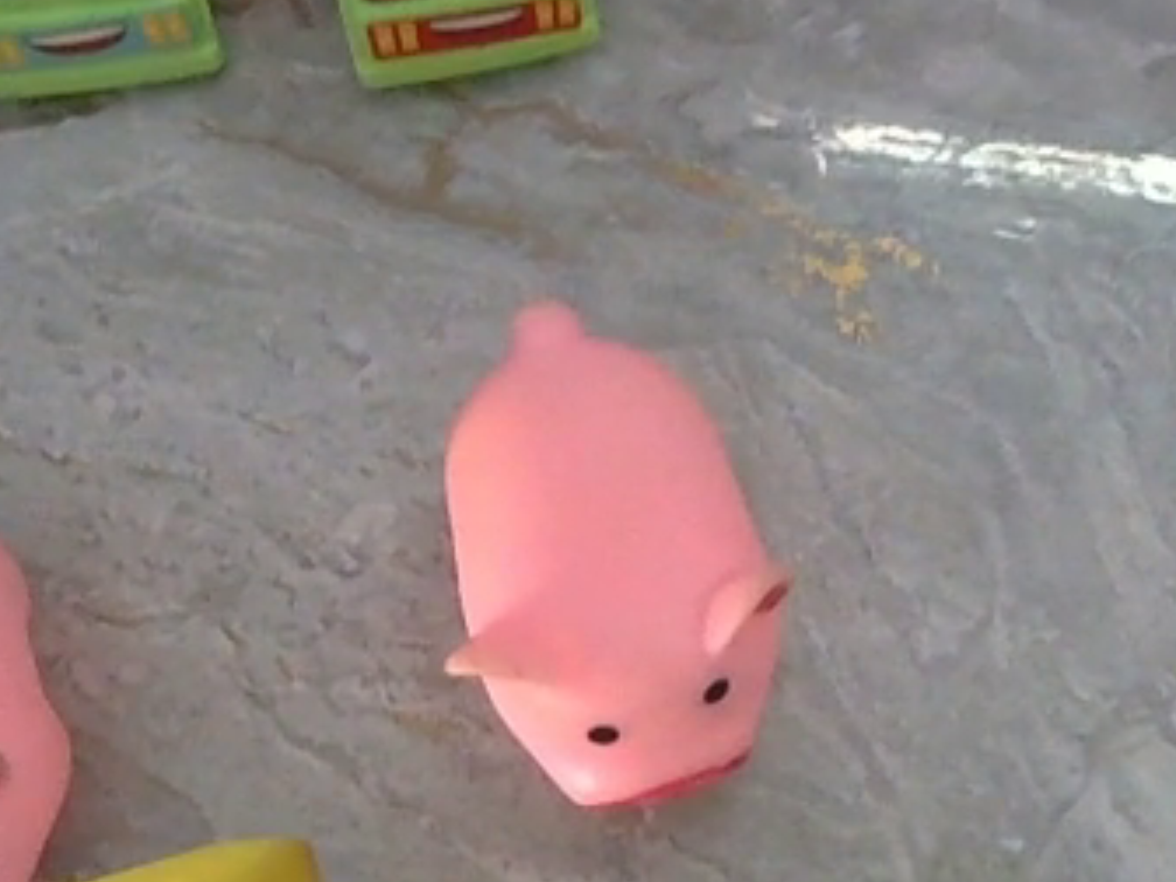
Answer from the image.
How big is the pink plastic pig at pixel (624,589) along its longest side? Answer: about 5 centimetres
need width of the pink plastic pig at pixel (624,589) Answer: about 3 centimetres
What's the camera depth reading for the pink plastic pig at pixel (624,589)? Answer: about 13 centimetres
